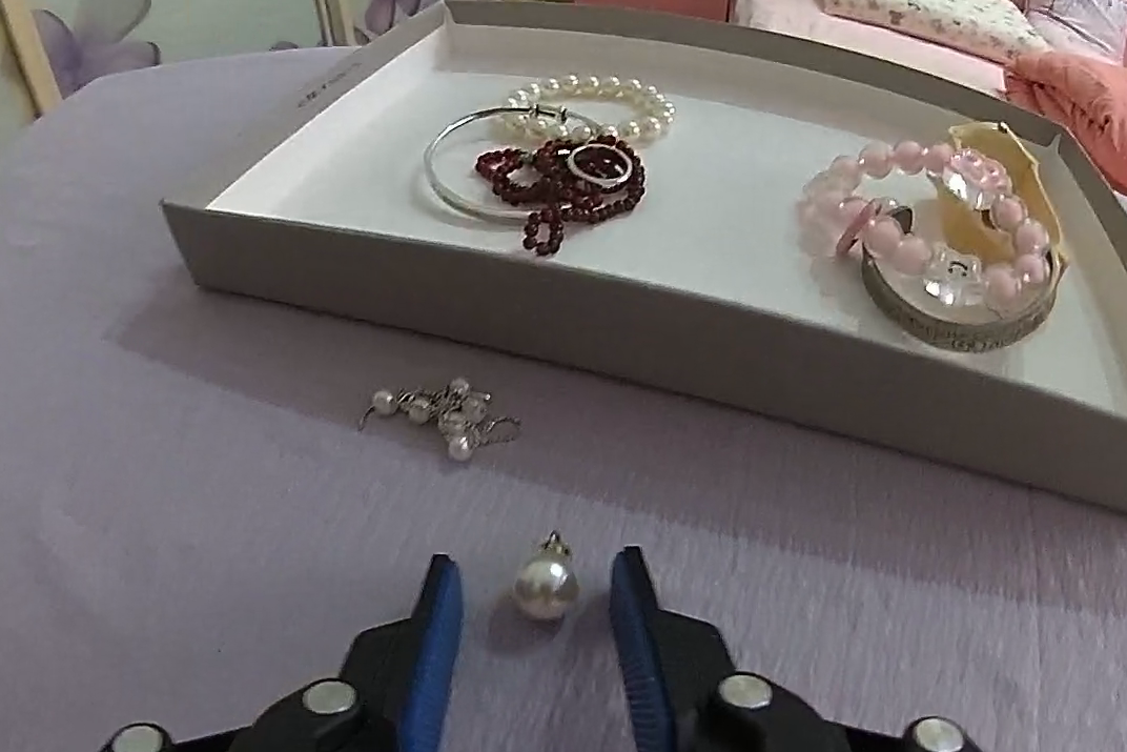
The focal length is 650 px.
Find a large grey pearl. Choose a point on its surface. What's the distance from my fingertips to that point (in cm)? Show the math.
Where the fingertips would meet: at (542, 588), depth ≈ 12.9 cm
Large grey pearl: at (547, 588), depth ≈ 12.0 cm
Ahead = object depth − fingertip depth = 12.0 − 12.9 = -0.9 cm
Right of the fingertips ≈ 0.1 cm
Down from the fingertips ≈ -0.3 cm
Straight-line distance = √(ahead² + right² + down²) = √((-0.9)² + 0.1² + (-0.3)²) = 1.0 cm
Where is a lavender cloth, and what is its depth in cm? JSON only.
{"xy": [56, 492], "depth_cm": 14.5}
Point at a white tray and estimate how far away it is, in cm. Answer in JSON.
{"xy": [704, 275], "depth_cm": 18.5}
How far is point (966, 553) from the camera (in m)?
0.125
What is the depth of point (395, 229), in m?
0.205
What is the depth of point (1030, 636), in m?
0.109
